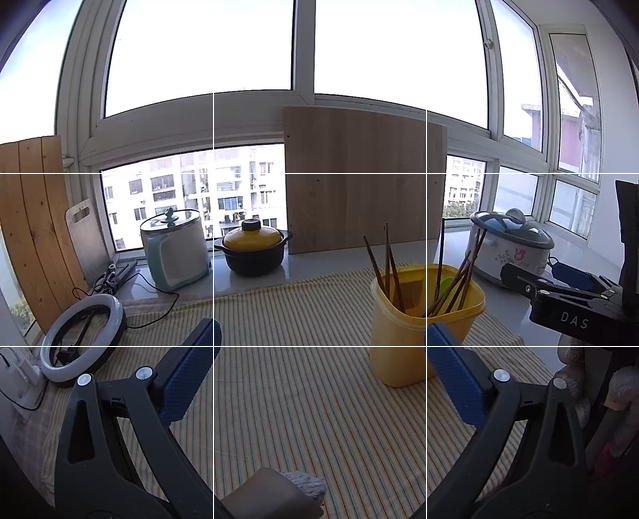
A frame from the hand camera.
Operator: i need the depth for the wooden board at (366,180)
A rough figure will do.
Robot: Maybe 69 centimetres.
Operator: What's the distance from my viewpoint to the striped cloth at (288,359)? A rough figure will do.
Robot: It's roughly 35 centimetres from the lens.
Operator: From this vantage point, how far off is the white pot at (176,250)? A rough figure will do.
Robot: About 48 centimetres from the camera.
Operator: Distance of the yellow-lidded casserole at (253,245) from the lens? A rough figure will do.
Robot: That's 56 centimetres.
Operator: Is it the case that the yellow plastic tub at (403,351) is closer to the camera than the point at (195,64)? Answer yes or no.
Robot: Yes
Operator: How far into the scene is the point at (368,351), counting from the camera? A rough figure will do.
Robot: It's about 37 centimetres away.
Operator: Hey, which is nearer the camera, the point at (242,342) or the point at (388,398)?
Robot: The point at (388,398).
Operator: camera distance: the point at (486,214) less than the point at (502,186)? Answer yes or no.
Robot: Yes
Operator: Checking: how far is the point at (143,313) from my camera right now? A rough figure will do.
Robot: I'd say 41 centimetres.
